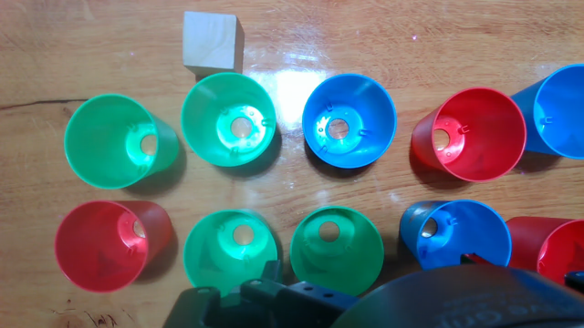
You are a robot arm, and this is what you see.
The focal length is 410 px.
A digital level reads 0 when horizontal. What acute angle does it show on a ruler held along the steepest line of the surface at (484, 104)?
84 degrees

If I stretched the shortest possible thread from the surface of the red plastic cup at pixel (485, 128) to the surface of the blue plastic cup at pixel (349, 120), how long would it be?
2.9 cm

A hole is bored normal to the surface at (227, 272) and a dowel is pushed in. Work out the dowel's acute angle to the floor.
8 degrees

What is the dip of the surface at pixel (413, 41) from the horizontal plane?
0 degrees

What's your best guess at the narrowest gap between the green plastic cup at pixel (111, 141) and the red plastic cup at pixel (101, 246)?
1.1 cm

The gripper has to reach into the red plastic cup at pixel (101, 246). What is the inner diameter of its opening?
6.8 cm

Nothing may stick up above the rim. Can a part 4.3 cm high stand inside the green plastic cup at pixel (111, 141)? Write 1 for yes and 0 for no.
1

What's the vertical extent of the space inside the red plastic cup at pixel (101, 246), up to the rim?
9.3 cm

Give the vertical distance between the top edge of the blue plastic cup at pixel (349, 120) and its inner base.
9.0 cm

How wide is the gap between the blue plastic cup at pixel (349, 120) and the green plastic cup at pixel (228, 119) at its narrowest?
2.5 cm

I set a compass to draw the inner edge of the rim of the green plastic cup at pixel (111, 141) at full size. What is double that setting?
7.0 cm

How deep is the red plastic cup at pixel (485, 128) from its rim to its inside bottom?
9.2 cm

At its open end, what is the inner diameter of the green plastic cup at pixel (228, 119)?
7.1 cm

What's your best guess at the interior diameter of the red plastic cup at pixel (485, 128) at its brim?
7.1 cm

